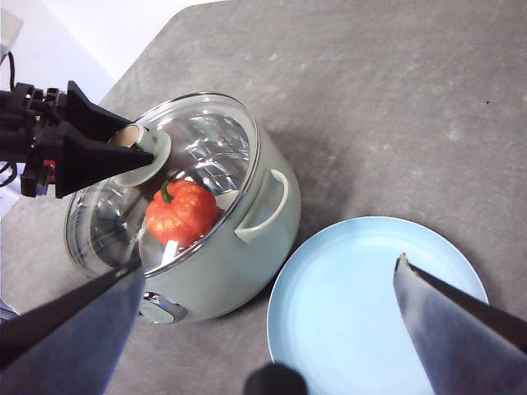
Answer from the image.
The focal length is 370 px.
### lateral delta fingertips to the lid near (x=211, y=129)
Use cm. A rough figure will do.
left by 7

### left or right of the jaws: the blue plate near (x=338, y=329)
right

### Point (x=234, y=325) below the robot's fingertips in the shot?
yes

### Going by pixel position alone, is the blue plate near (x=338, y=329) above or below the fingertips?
below

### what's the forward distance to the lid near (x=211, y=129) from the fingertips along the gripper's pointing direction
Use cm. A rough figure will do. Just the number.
33

